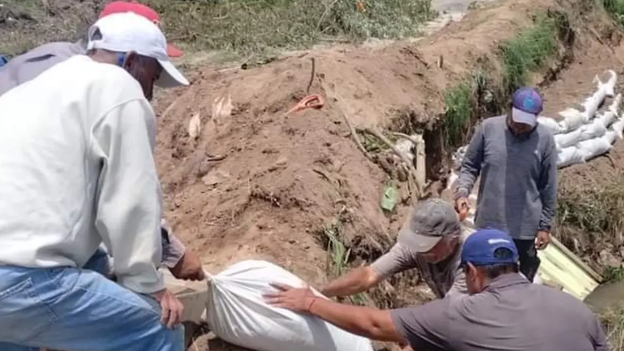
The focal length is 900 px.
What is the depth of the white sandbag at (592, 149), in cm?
878.9
